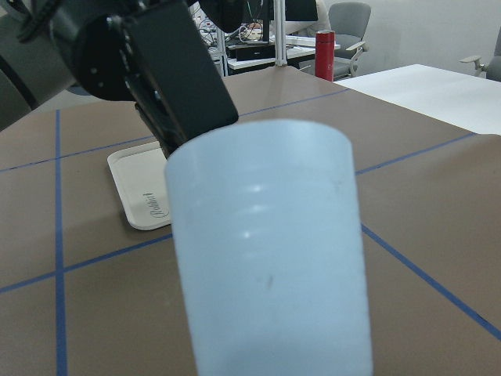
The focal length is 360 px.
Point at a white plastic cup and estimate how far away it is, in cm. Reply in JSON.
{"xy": [263, 191], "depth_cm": 12.3}
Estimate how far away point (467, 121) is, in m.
1.06
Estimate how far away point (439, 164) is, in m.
0.64
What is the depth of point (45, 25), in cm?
24.0
